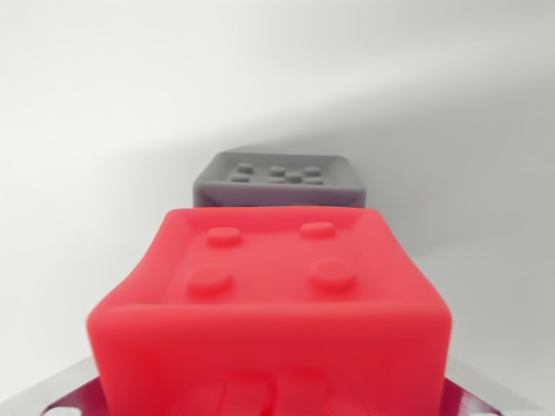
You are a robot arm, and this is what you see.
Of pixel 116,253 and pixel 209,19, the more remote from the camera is pixel 116,253.
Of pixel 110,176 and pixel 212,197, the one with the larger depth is pixel 110,176.
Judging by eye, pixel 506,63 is 172 millimeters from the camera.
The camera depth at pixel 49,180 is 186 millimeters.
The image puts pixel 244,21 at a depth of 168 millimeters.
